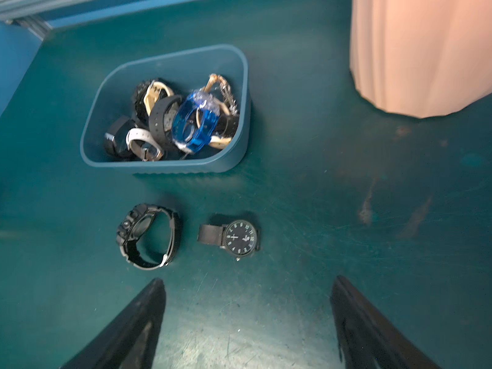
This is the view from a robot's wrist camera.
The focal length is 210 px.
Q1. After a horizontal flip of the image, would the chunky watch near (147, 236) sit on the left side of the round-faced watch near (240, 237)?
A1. no

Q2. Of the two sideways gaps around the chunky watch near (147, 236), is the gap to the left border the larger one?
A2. no

